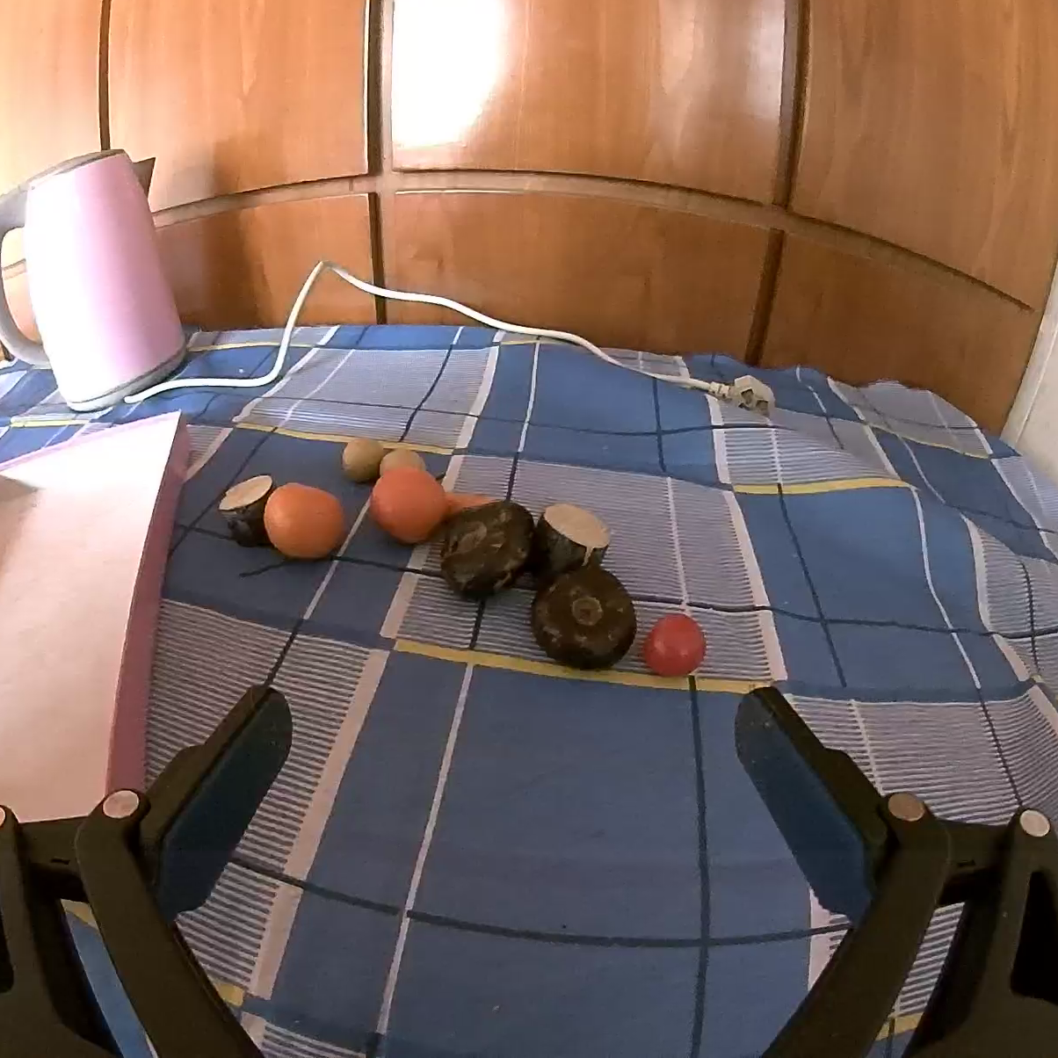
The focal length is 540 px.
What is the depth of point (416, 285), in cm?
48.8
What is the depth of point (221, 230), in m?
0.461
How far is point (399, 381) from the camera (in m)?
0.404
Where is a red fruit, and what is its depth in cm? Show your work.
Position in the image: (677, 639)
Endpoints: (674, 613), (674, 676)
Apparent span = 676 - 613 = 63 px
Physical span: about 2.4 cm
Distance = focal length * physical span / apparent span = 540 * 2.4 / 63 = 20.6 cm
